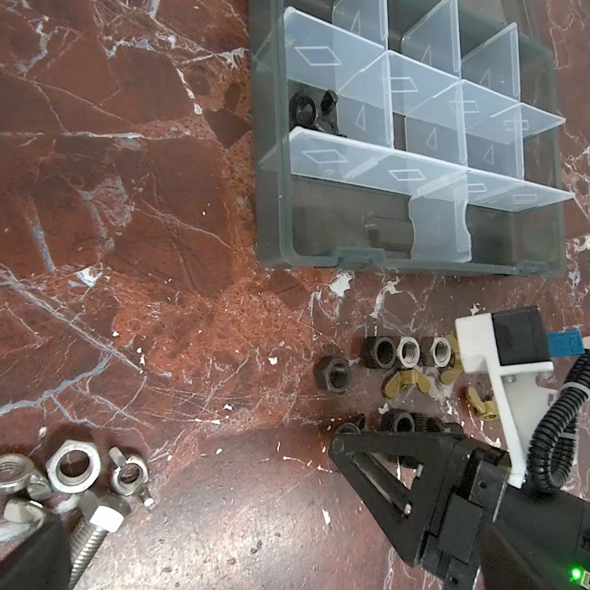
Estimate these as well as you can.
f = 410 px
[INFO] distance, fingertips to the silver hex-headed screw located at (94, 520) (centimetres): 14.4
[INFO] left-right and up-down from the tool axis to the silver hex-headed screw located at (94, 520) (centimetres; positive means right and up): -8.9, -8.5
